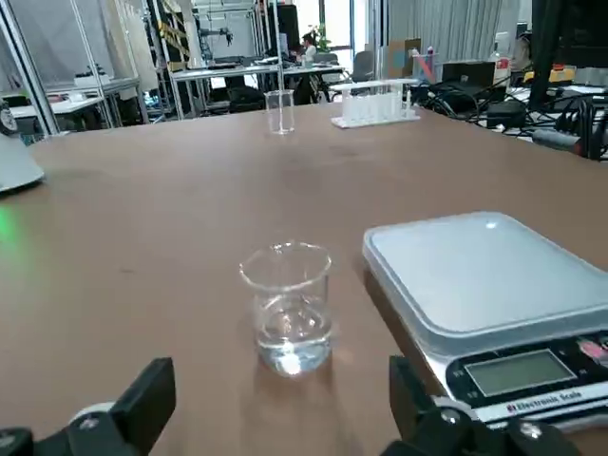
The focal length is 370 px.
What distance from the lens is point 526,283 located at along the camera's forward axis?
0.252 metres

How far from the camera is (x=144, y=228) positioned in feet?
1.554

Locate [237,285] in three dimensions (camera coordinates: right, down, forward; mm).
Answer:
(-62, 52, 341)

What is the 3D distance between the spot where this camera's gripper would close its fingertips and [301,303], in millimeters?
71

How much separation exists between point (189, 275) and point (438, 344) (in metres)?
0.243

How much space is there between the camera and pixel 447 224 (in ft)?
1.101

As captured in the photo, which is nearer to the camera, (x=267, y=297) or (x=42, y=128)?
(x=267, y=297)

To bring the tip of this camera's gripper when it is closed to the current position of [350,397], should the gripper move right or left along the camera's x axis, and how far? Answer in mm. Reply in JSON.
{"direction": "right", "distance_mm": 36}

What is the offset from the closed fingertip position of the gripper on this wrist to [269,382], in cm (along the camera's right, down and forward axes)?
(-1.5, 4.5, 8.3)

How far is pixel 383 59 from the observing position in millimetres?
1266

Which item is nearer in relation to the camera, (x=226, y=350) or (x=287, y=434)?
(x=287, y=434)

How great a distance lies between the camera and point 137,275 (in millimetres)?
370

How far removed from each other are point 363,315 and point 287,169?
414mm

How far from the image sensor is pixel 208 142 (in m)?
0.915

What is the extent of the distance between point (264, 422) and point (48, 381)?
15.8cm

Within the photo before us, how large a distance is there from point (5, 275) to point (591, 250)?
0.596 meters

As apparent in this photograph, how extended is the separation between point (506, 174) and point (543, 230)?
0.614 ft

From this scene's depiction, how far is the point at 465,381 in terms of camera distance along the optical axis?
202mm

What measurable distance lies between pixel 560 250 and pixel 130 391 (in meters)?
0.309

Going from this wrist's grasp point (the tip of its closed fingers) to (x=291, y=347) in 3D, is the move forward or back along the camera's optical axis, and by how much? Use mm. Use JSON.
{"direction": "forward", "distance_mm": 75}

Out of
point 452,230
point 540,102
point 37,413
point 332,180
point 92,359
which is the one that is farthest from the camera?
point 540,102

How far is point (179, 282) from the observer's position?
1.154 feet

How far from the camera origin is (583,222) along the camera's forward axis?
1.310ft

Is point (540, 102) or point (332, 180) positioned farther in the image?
point (540, 102)

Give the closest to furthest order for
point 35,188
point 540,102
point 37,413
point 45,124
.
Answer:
point 37,413 < point 35,188 < point 540,102 < point 45,124

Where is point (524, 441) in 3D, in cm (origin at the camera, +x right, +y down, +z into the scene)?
(5.2, 5.0, 8.6)

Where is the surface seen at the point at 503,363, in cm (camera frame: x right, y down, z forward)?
(11.4, 7.7, 21.0)
